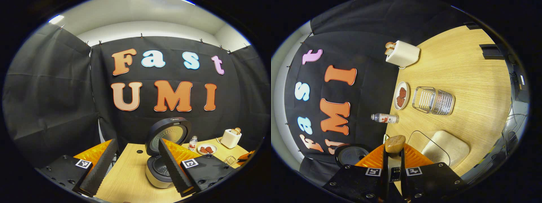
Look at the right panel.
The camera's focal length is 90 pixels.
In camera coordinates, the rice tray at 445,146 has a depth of 0.217 m.
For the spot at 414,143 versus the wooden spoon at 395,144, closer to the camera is the wooden spoon at 395,144.
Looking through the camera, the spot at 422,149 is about 0.302 m away.
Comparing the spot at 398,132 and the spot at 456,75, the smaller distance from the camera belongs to the spot at 456,75.
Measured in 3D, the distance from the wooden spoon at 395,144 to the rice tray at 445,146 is 0.193 m.
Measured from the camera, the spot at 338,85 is 0.568 m away.
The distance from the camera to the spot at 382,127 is 0.796 m.
